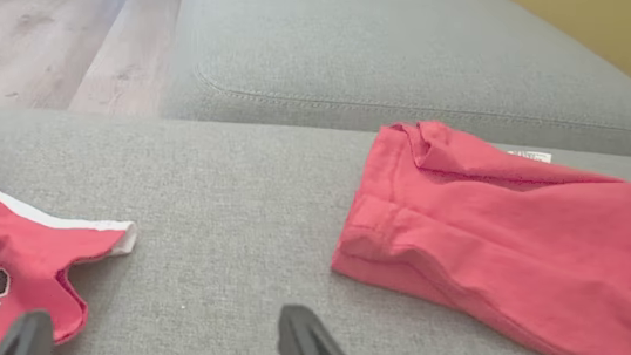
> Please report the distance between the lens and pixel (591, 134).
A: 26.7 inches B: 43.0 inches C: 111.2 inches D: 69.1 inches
A
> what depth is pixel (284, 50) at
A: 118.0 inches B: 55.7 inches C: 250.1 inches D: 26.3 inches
D
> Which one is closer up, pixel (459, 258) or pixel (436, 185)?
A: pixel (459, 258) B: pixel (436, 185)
A
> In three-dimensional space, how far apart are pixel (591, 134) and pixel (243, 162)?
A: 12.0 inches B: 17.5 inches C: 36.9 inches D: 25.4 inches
B
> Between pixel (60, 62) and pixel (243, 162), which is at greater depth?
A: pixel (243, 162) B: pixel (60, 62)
B
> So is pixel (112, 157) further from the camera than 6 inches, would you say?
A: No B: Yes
B
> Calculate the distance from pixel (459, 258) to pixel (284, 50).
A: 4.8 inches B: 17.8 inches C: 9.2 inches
B
